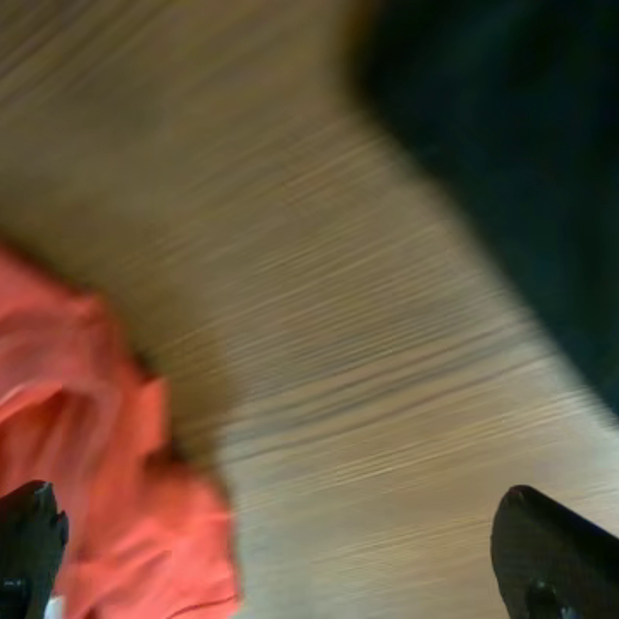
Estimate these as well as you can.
* **axial distance tip to the black garment seen at 554,102:** 9.6 cm
* **wrist image vertical delta from the tool axis to the black garment seen at 554,102:** Up: 5.9 cm
* **L/R offset from the gripper to the black garment seen at 554,102:** Right: 7.8 cm
